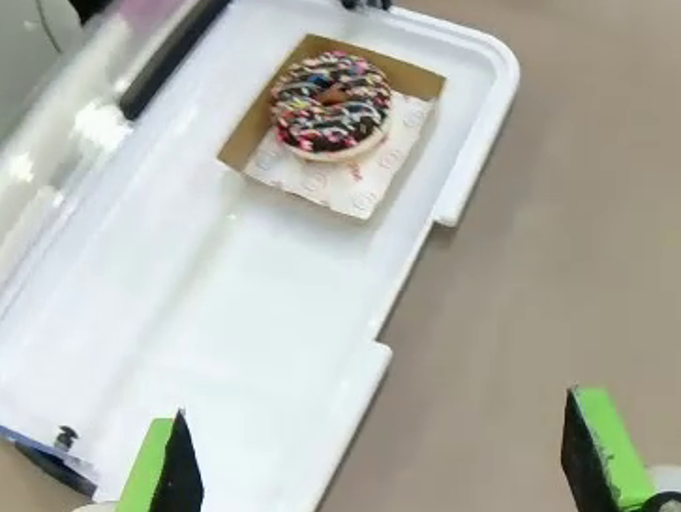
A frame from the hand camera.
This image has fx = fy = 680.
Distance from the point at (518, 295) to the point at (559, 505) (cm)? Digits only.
14.9
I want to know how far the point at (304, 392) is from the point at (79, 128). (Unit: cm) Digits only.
22.0
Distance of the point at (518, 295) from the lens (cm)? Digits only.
46.6
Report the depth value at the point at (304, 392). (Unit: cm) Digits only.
44.2
